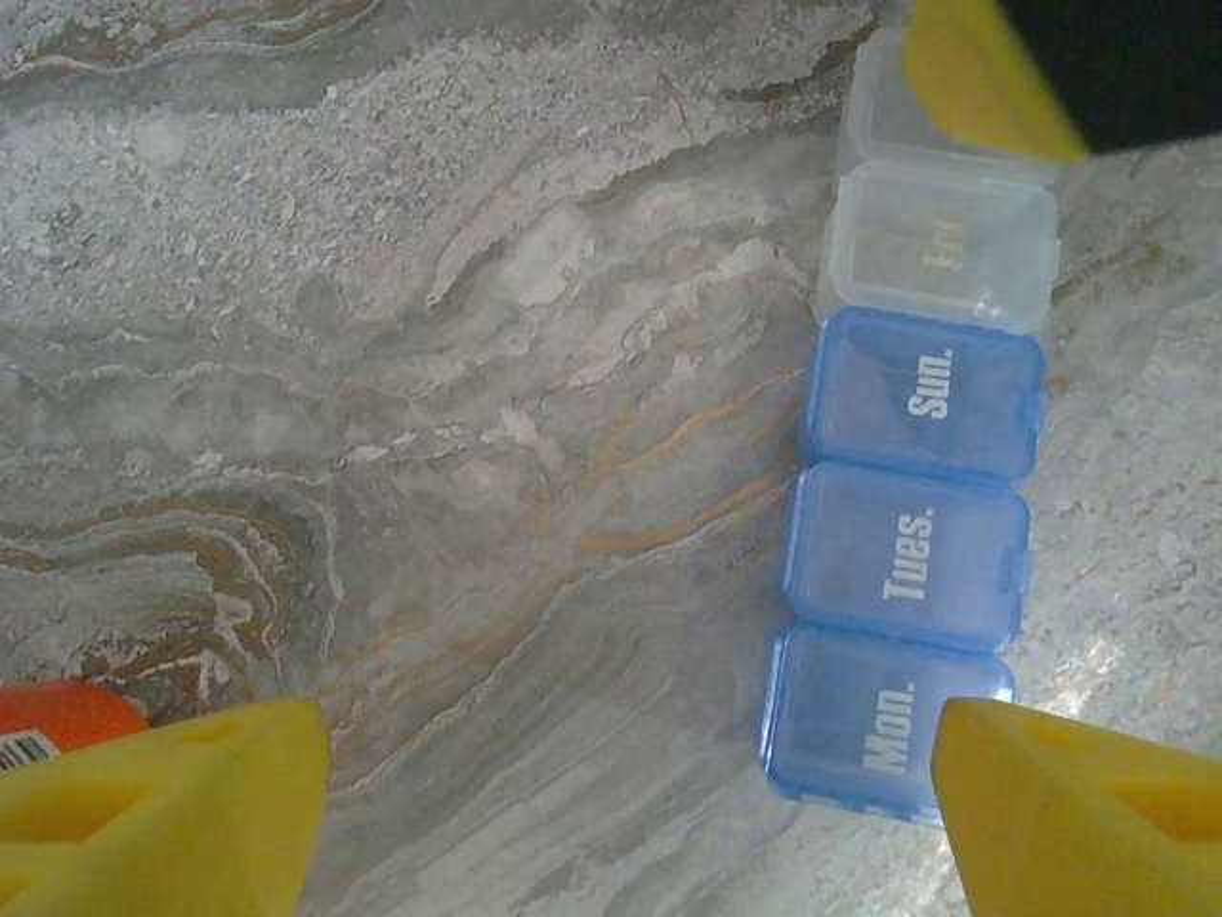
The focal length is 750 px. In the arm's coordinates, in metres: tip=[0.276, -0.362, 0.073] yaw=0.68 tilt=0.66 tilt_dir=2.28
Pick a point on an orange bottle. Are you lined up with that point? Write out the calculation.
Orange bottle: pixel (54, 717)
Where the gripper would land if lowered vertically: (636, 699)
Gap right in the picture ≈ -0.098 m
Gap up in the picture ≈ -0.002 m
Picture right, in the arm's axes = (cos(yaw), sin(yaw)) = (cos(0.68), sin(0.68)) = (0.778, 0.629)
Picture up, in the arm's axes = (-sin(yaw), cos(yaw)) = (-0.629, 0.778)
Move = gap right × picture right + gap up × picture up = -0.098 × (0.778, 0.629) + (-0.002) × (-0.629, 0.778) = (-0.075, -0.063) m
Goal = tip + move = (0.276, -0.362) + (-0.075, -0.063) = (0.201, -0.425) m
Distance to move = √((-0.075)² + (-0.063)²) = 0.098 m
Lined up (within 0.02 m)? 0.098 ≥ 0.02, so no
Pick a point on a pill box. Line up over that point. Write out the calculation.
Pill box: pixel (919, 554)
Where the gripper would land if lowered vertically: (636, 699)
Gap right in the picture ≈ 0.049 m
Gap up in the picture ≈ 0.025 m
Picture right, in the arm's axes = (cos(yaw), sin(yaw)) = (cos(0.68), sin(0.68)) = (0.778, 0.629)
Picture up, in the arm's axes = (-sin(yaw), cos(yaw)) = (-0.629, 0.778)
Move = gap right × picture right + gap up × picture up = 0.049 × (0.778, 0.629) + 0.025 × (-0.629, 0.778) = (0.022, 0.050) m
Goal = tip + move = (0.276, -0.362) + (0.022, 0.050) = (0.298, -0.312) m
Distance to move = √(0.022² + 0.050²) = 0.055 m
Lined up already (within 0.02 m)? 0.055 ≥ 0.02, so no
